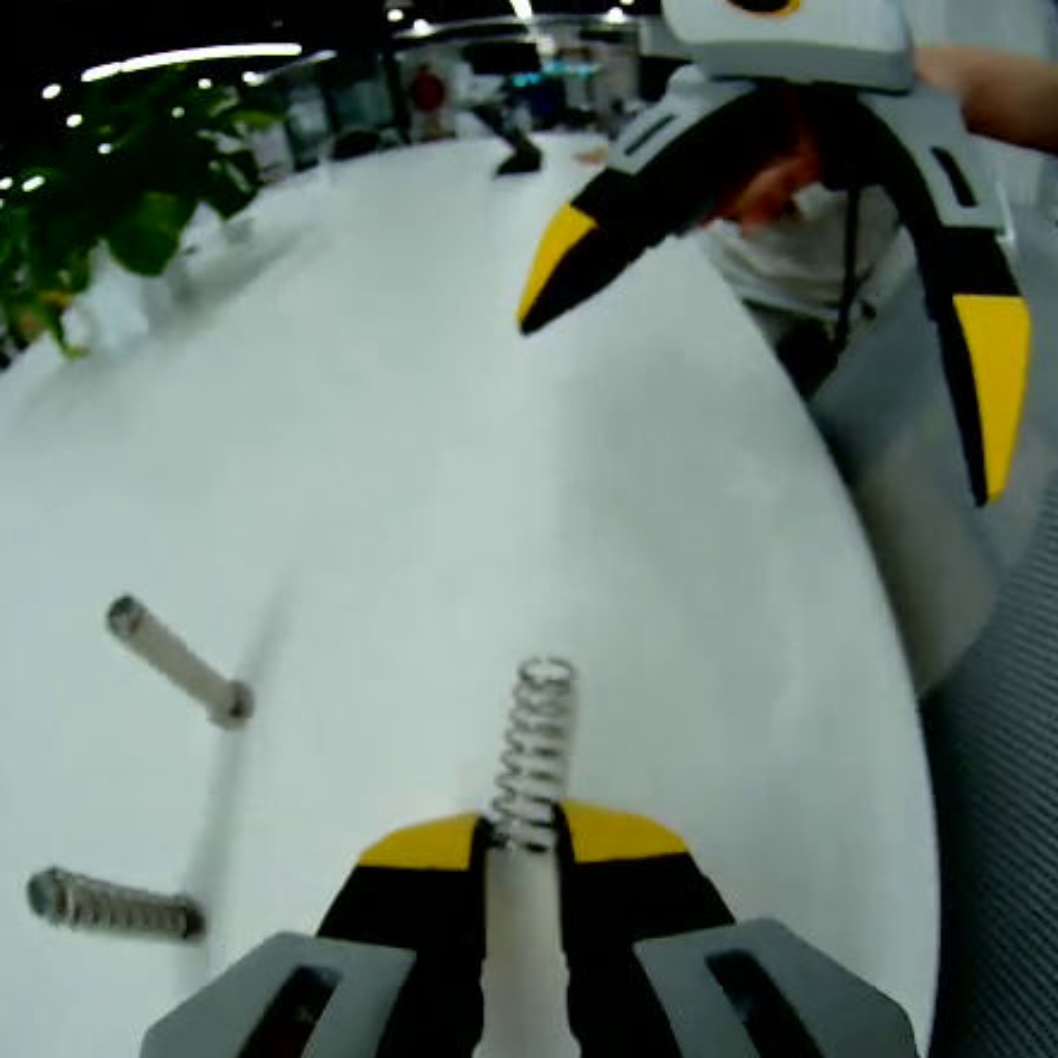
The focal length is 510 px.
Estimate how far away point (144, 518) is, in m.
0.205
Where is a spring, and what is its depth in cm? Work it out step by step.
Location: (532, 781)
Opposite edges: (505, 748), (566, 760)
Apparent size = √((566 - 505)² + (760 - 748)²) = 62 px
Real size ≈ 1.6 cm
Distance = focal length × real size / apparent size = 510 × 1.6 / 62 = 13.2 cm
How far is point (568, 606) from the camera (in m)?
0.156
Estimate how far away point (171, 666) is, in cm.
11.3
